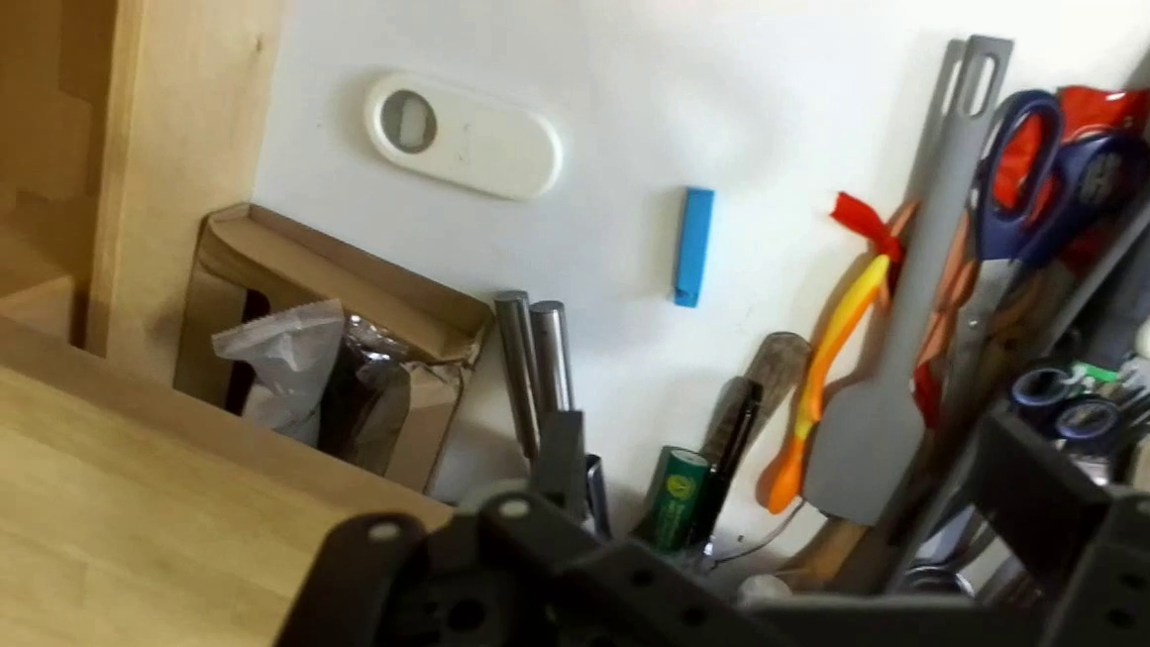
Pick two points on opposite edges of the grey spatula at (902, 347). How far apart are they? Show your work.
True size ≈ 22.2 cm
Edges: (837, 516), (991, 120)
Size in the image = √((991 - 837)² + (516 - 120)²) = 425 px
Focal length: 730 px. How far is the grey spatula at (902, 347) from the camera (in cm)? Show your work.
Distance from the camera = focal length · true size / size in the image = 730 · 22.2 / 425 = 38.1 cm
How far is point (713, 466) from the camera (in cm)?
42.6
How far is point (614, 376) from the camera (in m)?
0.42
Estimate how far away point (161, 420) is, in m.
0.24
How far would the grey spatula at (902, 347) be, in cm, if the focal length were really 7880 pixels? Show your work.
Distance from the camera = focal length · true size / size in the image = 7880 · 22.2 / 425 = 411.6 cm
